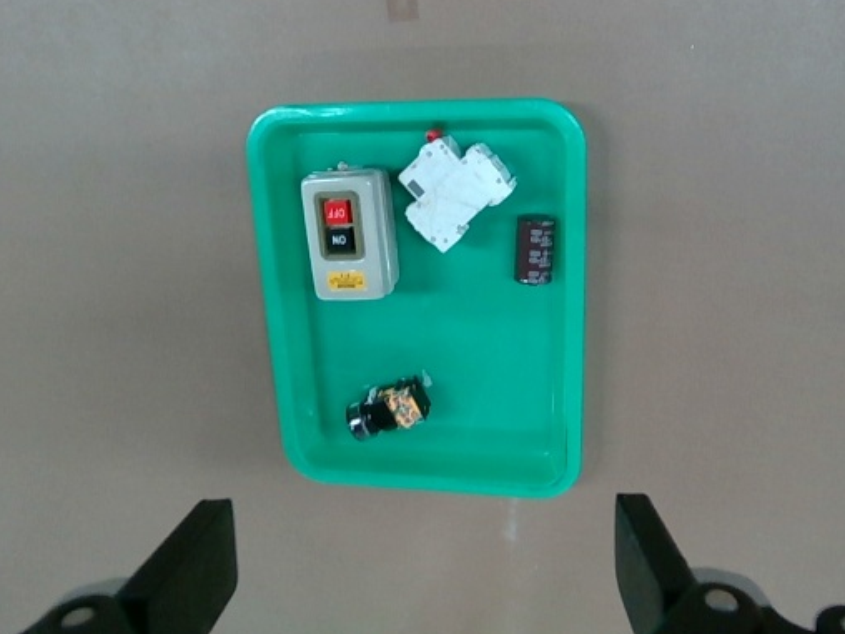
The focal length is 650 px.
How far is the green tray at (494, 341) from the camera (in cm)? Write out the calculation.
True size: about 33.0 cm
Edges: (416, 102), (416, 488)
Size in pixels = 488 - 102 = 386 px
Depth = focal length * true size / size in pixels = 650 * 33.0 / 386 = 55.6 cm
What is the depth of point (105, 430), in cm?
64.6
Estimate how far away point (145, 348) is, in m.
0.610
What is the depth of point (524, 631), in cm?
63.1
